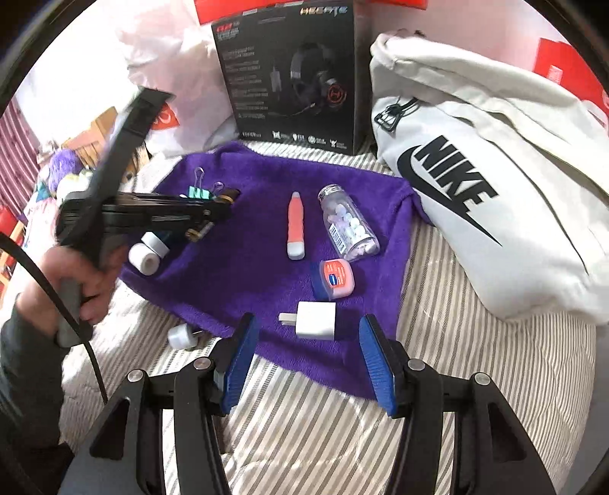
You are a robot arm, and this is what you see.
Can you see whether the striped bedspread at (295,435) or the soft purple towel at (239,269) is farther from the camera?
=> soft purple towel
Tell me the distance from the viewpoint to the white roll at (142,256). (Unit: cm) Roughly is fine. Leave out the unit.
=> 21
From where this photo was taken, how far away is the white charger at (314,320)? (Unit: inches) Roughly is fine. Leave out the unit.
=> 6
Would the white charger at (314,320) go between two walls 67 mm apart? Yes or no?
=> Yes.
